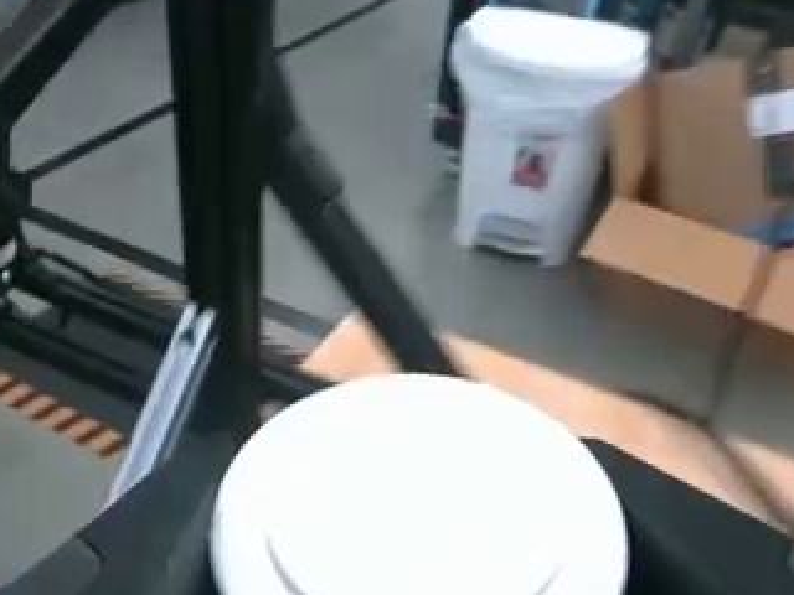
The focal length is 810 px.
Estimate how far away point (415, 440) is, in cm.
9.3
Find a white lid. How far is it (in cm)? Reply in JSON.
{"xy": [547, 45], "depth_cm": 202.1}
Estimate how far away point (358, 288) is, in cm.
38.7
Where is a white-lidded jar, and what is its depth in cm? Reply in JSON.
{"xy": [420, 534], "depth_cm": 8.2}
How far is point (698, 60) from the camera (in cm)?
219.4
